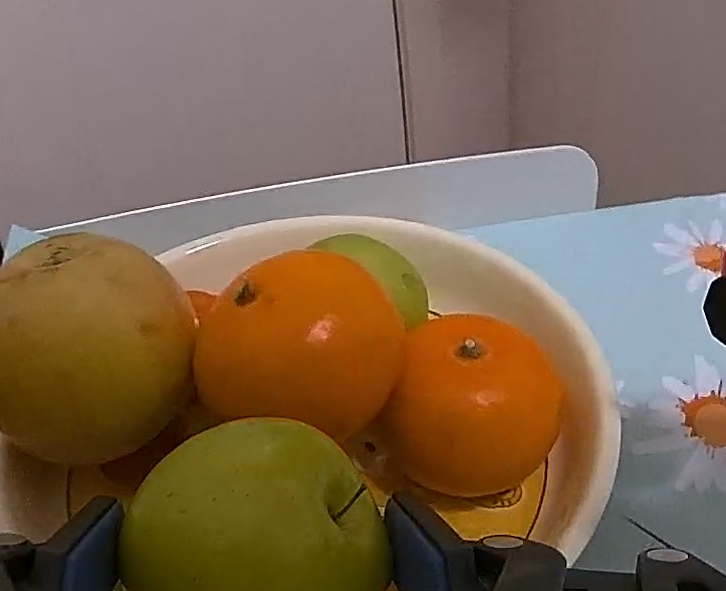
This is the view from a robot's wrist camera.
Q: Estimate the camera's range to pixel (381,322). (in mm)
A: Its depth is about 206 millimetres.
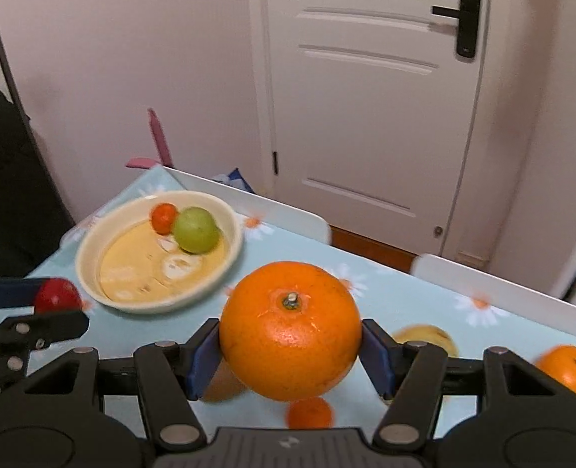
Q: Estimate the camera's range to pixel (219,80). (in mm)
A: Its depth is about 1216 millimetres.
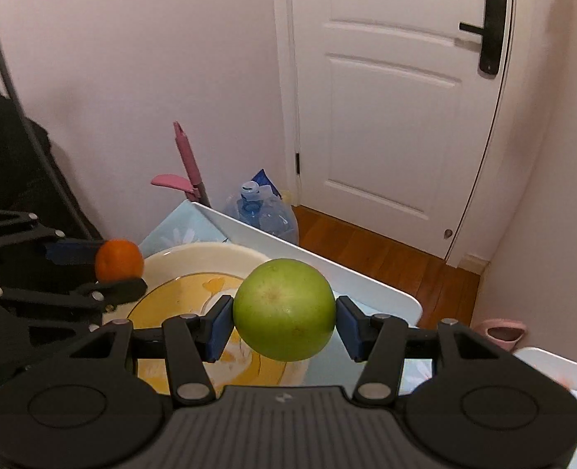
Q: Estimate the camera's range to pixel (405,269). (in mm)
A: Its depth is about 1251 millimetres.
